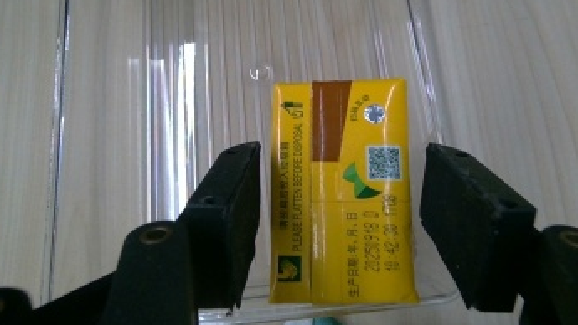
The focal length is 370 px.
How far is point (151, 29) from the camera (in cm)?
24.4
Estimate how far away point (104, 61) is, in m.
0.24
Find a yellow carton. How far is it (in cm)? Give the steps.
Location: (342, 238)
Opposite edges: (344, 82), (344, 302)
Size in the image = 302 - 82 = 220 px
True size ≈ 6.1 cm
Depth = focal length × true size / size in the image = 370 × 6.1 / 220 = 10.3 cm
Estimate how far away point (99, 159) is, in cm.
22.5
